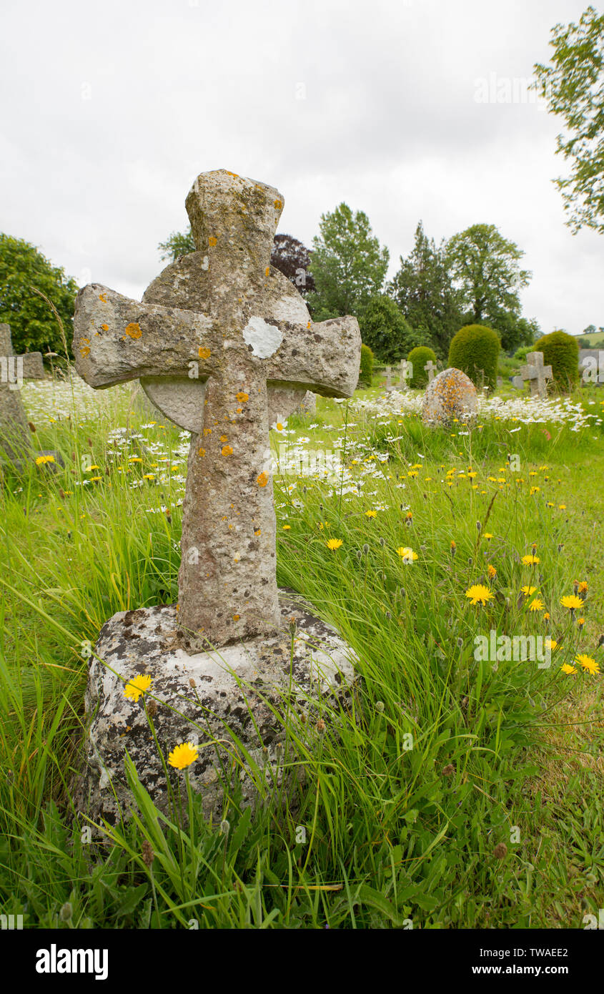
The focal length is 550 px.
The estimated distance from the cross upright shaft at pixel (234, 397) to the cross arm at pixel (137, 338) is 186 mm.
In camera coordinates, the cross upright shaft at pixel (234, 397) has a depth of 980 mm.
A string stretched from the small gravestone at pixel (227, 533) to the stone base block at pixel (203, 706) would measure 292 mm.
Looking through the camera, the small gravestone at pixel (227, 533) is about 983 mm away.
